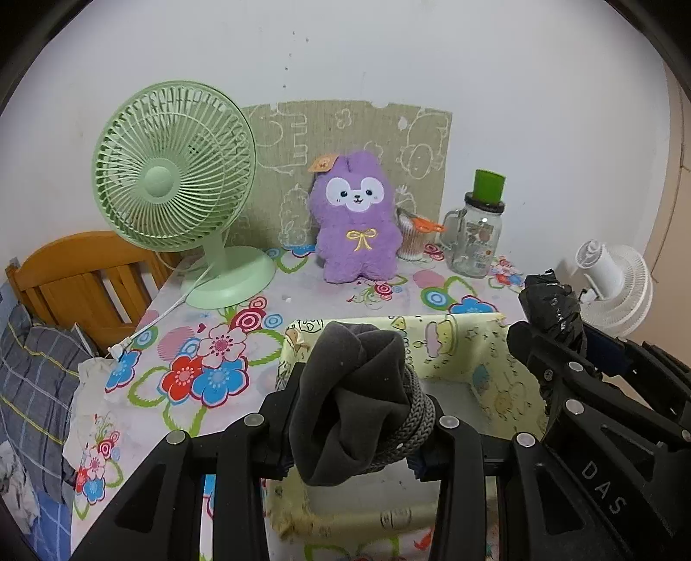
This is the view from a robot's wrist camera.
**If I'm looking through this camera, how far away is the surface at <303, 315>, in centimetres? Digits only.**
35.8

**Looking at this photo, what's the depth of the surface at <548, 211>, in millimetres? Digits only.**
505

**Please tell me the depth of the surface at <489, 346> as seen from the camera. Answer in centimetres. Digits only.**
22.5

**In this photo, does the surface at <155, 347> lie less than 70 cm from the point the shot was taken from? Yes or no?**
Yes.

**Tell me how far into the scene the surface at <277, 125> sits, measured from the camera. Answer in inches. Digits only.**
14.5

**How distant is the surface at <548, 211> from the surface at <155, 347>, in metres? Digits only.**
0.858

